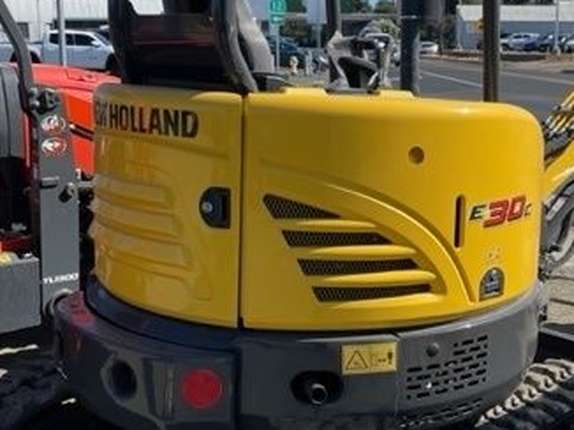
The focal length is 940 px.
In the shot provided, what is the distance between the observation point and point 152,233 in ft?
10.0

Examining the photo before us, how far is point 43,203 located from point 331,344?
293 cm

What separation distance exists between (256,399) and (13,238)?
9.50 feet

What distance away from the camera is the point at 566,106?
16.7 feet

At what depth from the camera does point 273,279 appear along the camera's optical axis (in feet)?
9.41

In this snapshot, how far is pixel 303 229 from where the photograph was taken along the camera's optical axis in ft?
9.29

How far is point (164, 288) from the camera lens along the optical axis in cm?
304

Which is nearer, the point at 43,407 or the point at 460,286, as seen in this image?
the point at 460,286

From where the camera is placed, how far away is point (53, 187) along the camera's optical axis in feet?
17.7

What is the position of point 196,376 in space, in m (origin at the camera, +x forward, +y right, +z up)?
(2.90, -0.27, -0.49)

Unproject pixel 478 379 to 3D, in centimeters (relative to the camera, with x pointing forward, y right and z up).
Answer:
(310, 64, -55)

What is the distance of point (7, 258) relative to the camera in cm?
528

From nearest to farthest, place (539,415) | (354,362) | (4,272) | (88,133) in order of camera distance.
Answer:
(354,362), (539,415), (4,272), (88,133)

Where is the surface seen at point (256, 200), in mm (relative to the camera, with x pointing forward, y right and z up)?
(2835, -90, 45)

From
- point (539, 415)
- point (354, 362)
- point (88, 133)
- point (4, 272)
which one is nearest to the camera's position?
point (354, 362)

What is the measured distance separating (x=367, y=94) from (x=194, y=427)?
47.0 inches

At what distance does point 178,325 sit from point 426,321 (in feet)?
2.57

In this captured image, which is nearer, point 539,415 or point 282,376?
point 282,376

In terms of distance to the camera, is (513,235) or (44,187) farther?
(44,187)

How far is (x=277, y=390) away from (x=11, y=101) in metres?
3.36

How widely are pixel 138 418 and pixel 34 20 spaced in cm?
3741

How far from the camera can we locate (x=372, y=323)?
2.90 meters

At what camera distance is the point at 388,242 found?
113 inches
